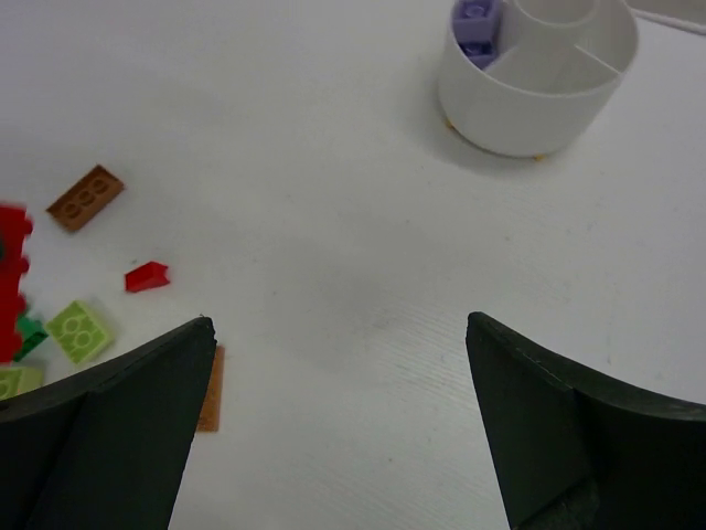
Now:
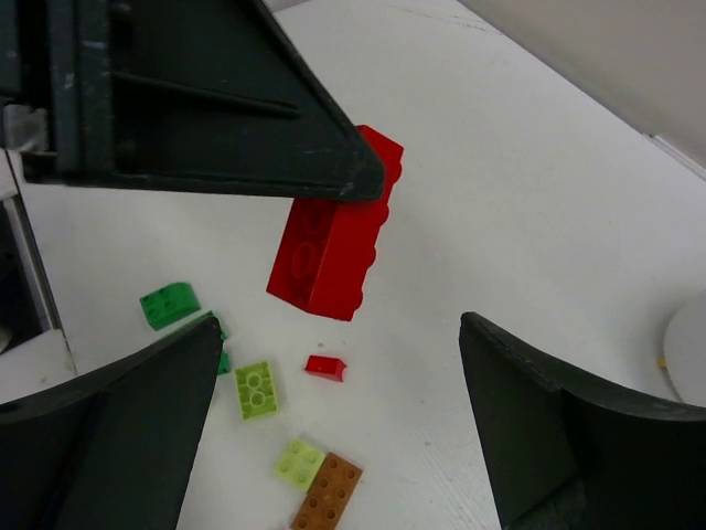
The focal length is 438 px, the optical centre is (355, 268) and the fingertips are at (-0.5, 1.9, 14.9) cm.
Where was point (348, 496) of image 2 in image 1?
[221, 374]
